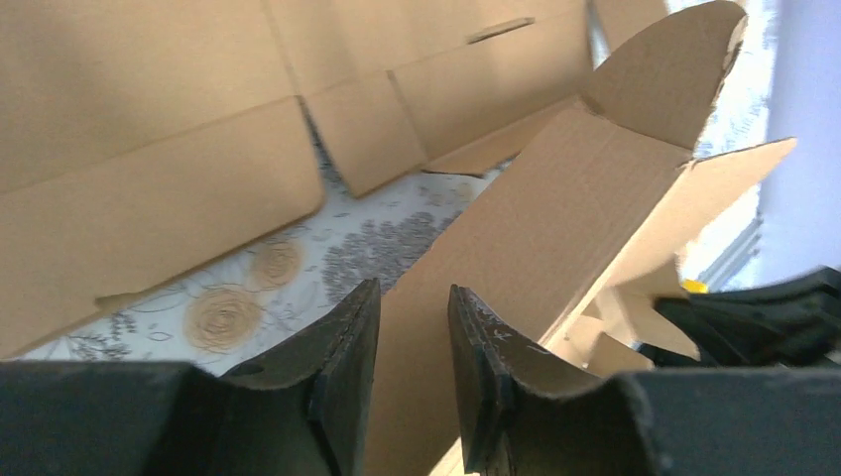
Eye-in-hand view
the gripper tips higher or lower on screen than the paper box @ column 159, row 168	lower
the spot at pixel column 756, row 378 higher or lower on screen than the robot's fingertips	lower
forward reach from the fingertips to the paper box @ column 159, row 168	7 cm
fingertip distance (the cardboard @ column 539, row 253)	5 cm
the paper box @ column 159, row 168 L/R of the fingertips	left
